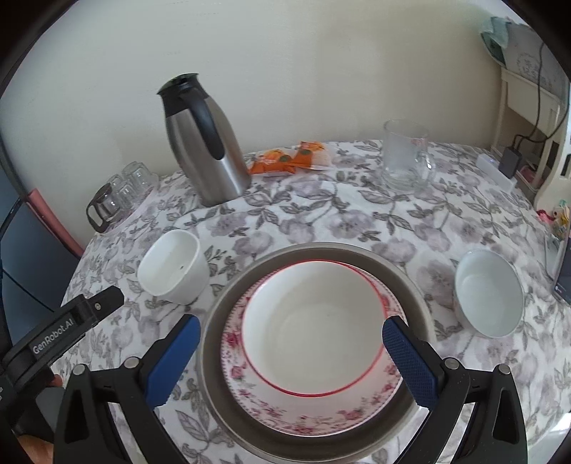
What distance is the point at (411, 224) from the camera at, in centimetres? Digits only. 30.4
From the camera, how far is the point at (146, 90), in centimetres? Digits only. 39.4
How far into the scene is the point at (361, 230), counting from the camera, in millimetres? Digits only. 319
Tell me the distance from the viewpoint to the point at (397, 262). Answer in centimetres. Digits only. 27.3
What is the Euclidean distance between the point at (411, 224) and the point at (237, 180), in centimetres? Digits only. 33.0
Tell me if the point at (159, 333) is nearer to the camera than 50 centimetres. Yep.
